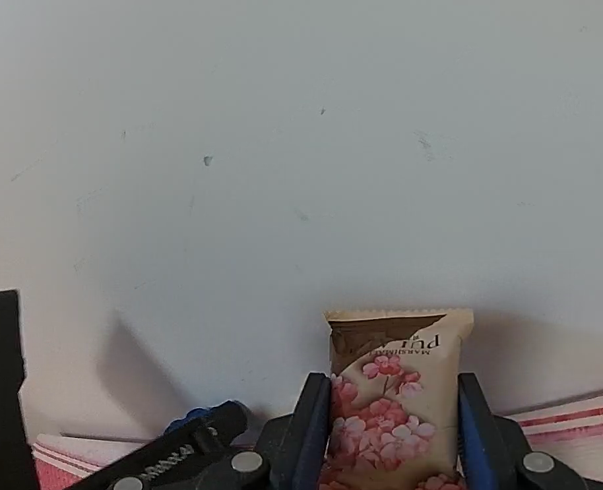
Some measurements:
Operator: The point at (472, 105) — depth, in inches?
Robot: 4.4
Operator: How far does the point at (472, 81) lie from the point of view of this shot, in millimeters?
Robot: 108
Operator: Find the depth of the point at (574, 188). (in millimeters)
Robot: 112
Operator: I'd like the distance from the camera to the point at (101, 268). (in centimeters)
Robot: 20.8
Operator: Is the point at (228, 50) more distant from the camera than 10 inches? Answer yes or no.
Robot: no
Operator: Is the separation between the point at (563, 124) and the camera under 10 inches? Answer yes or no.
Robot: yes
